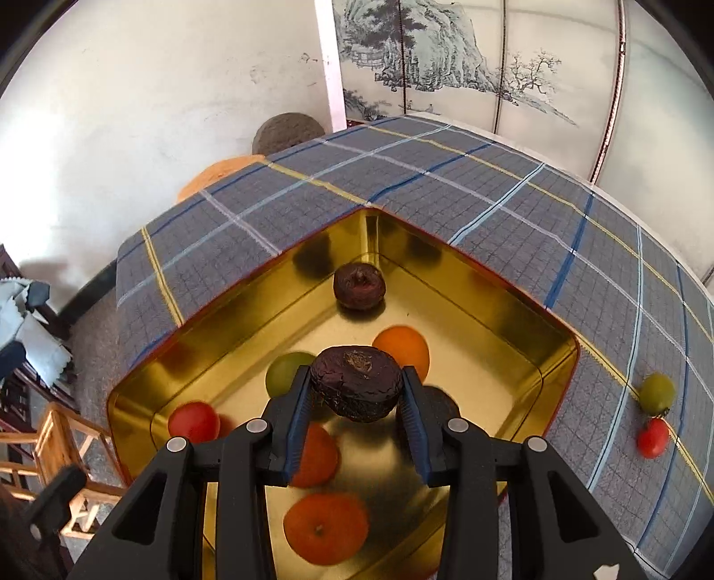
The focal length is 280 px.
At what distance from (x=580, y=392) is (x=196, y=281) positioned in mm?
336

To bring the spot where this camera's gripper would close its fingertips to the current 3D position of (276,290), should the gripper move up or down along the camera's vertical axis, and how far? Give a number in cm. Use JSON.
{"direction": "up", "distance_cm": 4.5}

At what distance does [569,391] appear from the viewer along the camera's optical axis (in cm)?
14.0

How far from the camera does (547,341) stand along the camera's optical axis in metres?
0.132

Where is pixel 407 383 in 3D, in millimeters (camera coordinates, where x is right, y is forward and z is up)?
(19, 97, -30)

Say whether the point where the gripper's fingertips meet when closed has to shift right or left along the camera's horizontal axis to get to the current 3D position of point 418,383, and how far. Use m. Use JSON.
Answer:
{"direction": "right", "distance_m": 0.022}

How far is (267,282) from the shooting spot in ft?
0.558

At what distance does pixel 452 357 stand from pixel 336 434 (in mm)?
87

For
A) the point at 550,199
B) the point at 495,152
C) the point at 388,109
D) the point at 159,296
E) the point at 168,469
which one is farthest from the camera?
the point at 388,109

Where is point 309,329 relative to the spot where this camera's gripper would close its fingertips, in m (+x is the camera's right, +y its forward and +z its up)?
(-0.033, 0.062, 0.017)

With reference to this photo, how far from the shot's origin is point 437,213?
26.1 cm

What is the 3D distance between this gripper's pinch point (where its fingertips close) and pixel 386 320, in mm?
69

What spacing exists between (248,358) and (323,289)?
0.250 ft

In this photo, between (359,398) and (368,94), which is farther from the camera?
(368,94)

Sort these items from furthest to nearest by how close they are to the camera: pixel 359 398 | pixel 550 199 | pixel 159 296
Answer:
1. pixel 550 199
2. pixel 159 296
3. pixel 359 398

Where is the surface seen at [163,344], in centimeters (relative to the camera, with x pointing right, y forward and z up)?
(-11.4, 13.4, -2.5)

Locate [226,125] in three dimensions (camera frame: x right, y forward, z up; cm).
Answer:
(-68.8, 112.6, 94.7)

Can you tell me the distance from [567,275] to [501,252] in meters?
0.073

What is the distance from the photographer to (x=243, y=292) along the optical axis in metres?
0.161

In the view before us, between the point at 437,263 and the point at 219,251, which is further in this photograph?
the point at 219,251

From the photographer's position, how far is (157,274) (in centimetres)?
24.7

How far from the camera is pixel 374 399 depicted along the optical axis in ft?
0.311

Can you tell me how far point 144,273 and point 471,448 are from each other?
346 millimetres

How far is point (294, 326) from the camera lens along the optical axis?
0.632 feet

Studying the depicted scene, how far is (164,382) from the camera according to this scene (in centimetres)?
14.6

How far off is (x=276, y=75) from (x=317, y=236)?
1.562 m
